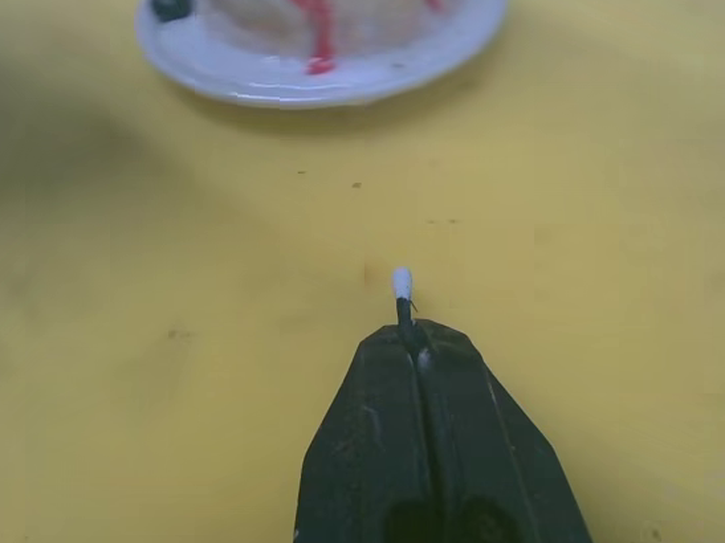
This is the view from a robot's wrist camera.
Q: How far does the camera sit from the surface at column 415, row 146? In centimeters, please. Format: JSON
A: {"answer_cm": 14.7}
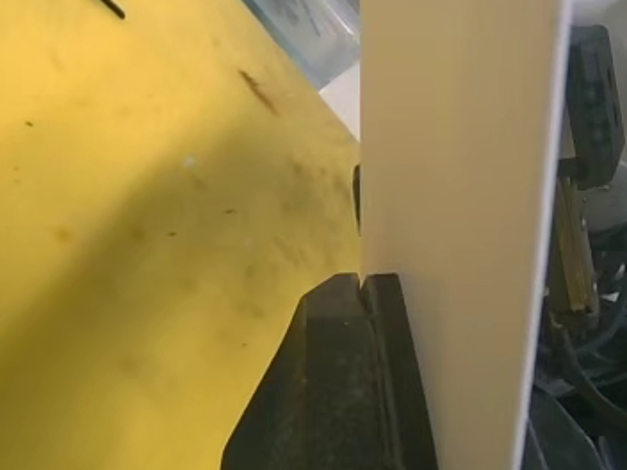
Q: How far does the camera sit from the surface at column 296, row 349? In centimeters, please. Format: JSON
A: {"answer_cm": 7.3}
